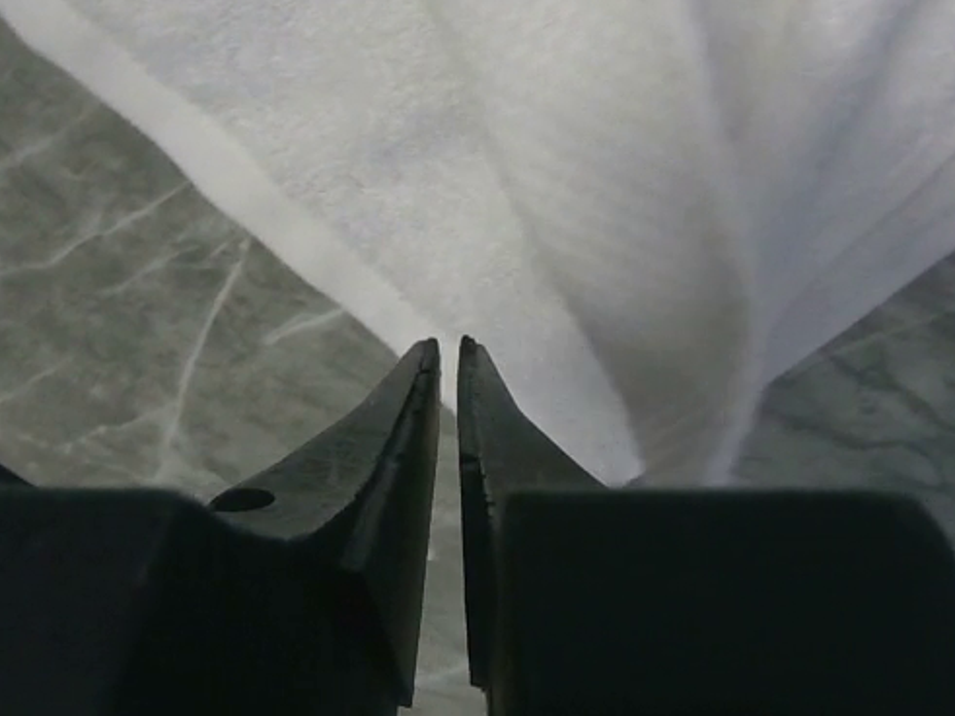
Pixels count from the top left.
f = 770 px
How far must I translate sideways so my jaws align with the white towel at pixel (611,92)?
[A] left 3.6 cm
[B] right 3.6 cm
Answer: B
Given the gripper's current pointing direction, how far ahead of the fingertips is the white towel?
[A] 6.2 cm
[B] 17.0 cm
[C] 28.0 cm
[D] 10.3 cm
Answer: A
